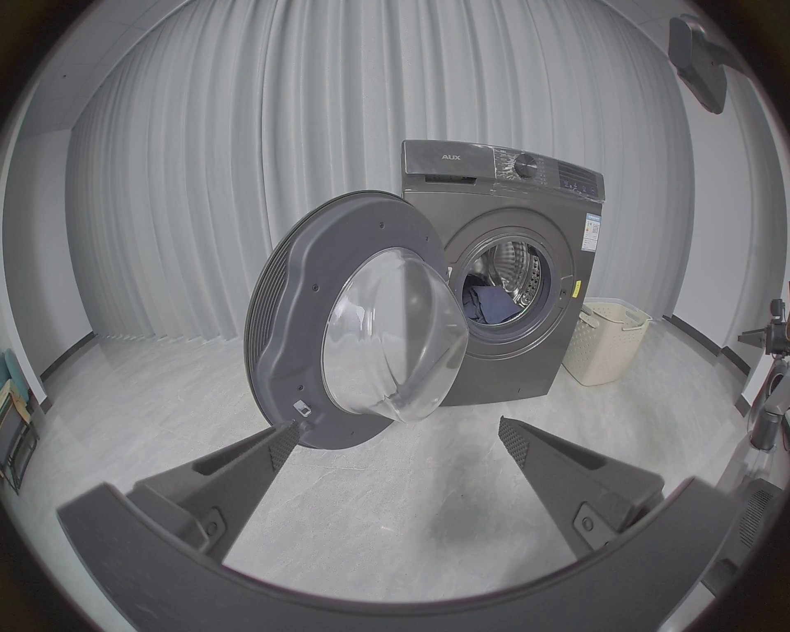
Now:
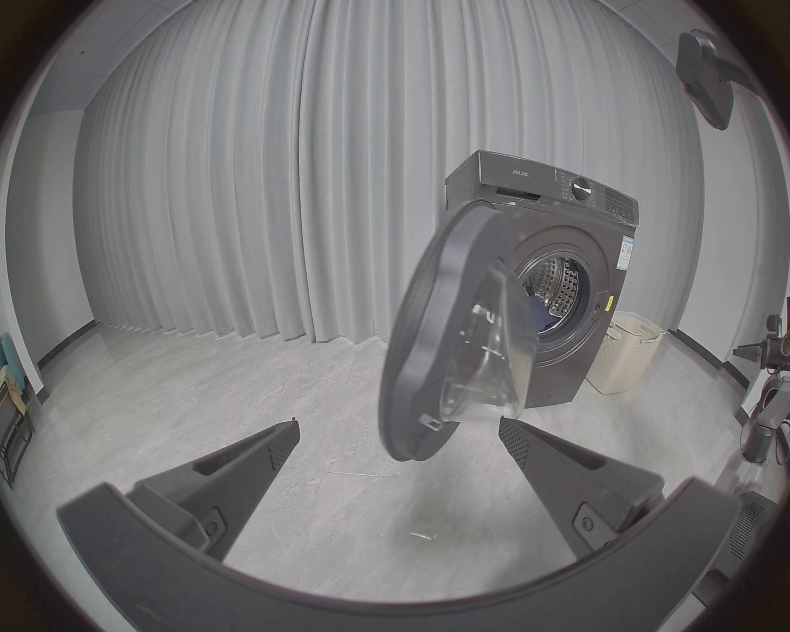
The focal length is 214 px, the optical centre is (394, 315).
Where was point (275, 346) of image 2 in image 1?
hidden
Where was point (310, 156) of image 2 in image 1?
[274, 164]
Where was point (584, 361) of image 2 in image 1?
[555, 352]
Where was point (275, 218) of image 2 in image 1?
[247, 225]
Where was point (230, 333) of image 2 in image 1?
[216, 337]
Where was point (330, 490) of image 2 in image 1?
[290, 480]
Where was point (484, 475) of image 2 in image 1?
[441, 471]
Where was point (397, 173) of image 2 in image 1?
[357, 172]
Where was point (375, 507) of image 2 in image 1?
[329, 498]
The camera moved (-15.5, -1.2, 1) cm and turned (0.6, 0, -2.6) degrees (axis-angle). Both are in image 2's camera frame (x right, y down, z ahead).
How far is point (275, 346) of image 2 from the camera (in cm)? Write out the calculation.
Match in image 1: hidden, so can't triangulate
Estimated depth ≈ 116.0 cm
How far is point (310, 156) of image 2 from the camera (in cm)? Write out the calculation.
Match in image 1: (274, 164)
Lens distortion: too large to triangulate
Estimated depth ≈ 79.2 cm
